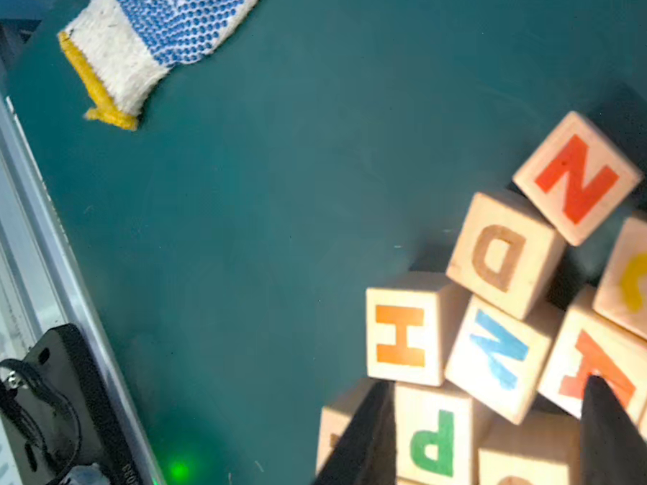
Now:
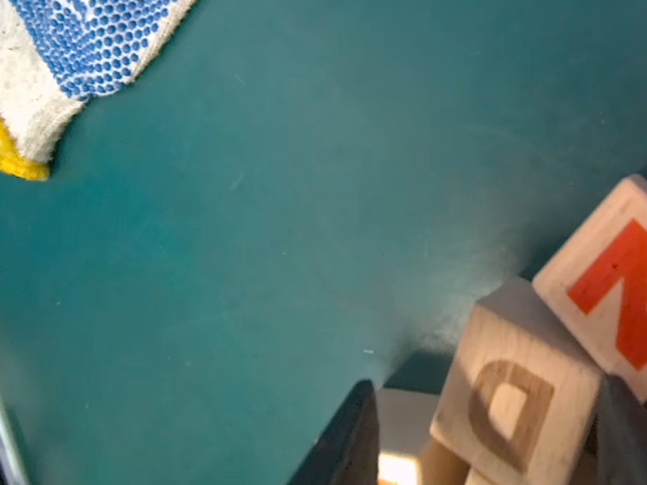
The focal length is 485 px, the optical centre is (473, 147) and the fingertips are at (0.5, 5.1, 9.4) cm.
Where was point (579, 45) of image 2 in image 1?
[550, 29]
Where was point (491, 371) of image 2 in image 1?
[487, 233]
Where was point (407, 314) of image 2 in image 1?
[424, 220]
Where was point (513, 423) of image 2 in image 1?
[500, 262]
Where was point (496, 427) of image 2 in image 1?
[489, 266]
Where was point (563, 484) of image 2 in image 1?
[530, 296]
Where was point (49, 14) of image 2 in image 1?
out of view
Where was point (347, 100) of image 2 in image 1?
[383, 68]
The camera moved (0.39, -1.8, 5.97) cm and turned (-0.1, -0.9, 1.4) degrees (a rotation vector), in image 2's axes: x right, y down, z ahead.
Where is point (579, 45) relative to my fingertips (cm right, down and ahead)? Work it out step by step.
Match in image 1: (550, 29)
Lens distortion: small
Without the rotation = (550, 29) rotated by (0.1, 0.9, -1.4) degrees = (555, 26)
Shift in x = 555 - 579 = -24 px
Pixels from centre = 555 - 473 = 82 px
Depth = (focal length * move right - pixels from centre * move ahead) / shift = (485 * 0.39 - 82 * 5.97) / (-24) = (189.15 - 489.54) / (-24) = -300.39 / (-24) = 12.5 cm
Right of the camera ~ 2.7 cm
Down from the camera ~ -2.4 cm
Offset = (right, down, depth) - fingertips = (2.7, -2.4, 12.5) - (0.5, 5.1, 9.4) = (2.2, -7.5, 3.1) cm
Is that point where the fingertips would close? no
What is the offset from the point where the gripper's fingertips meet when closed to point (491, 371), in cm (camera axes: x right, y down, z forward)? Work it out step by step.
Match in image 1: (487, 233)
Lens distortion: small
Without the rotation = (487, 233) rotated by (0.1, 0.9, -1.4) degrees = (497, 232)
Shift in y = 232 - 371 = -139 px
Pixels from centre = 232 - 147 = 85 px
Depth = (focal length * move down - pixels from centre * move ahead) / shift = (485 * (-1.8) - 85 * 5.97) / (-139) = (-873 - 507.45) / (-139) = -1380.45 / (-139) = 9.9 cm
Right of the camera ~ 0.4 cm
Down from the camera ~ 4.3 cm
Offset = (right, down, depth) - fingertips = (0.4, 4.3, 9.9) - (0.5, 5.1, 9.4) = (-0.1, -0.8, 0.5) cm
Is that point where the fingertips would close? maybe
